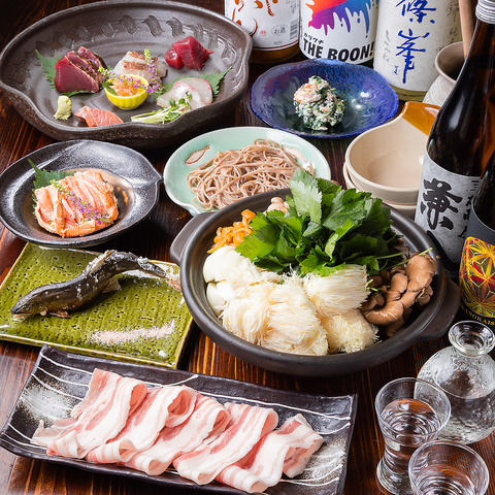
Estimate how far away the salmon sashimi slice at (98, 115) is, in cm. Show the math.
Edges: (75, 112), (121, 122)
Physical size ≈ 5.6 cm
Size in pixels = √((121 − 75)² + (122 − 112)²) = 47 px
Focal length ≈ 960 px
Distance from the camera = focal length × physical size ÷ size in pixels = 960 × 5.6 ÷ 47 = 114.4 cm
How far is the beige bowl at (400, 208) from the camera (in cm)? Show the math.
Edges: (342, 173), (414, 216)
Physical size ≈ 8.6 cm
Size in pixels = √((414 − 342)² + (216 − 173)²) = 84 px
Distance from the camera = focal length × physical size ÷ size in pixels = 960 × 8.6 ÷ 84 = 98.3 cm
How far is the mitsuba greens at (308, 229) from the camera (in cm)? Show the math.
Edges: (239, 244), (396, 244)
Physical size ≈ 14.3 cm
Size in pixels = 396 − 239 = 157 px
Distance from the camera = focal length × physical size ÷ size in pixels = 960 × 14.3 ÷ 157 = 87.4 cm
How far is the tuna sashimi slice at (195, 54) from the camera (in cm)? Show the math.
Edges: (173, 43), (203, 65)
Physical size ≈ 4.8 cm
Size in pixels = √((203 − 173)² + (65 − 43)²) = 37 px
Distance from the camera = focal length × physical size ÷ size in pixels = 960 × 4.8 ÷ 37 = 124.5 cm
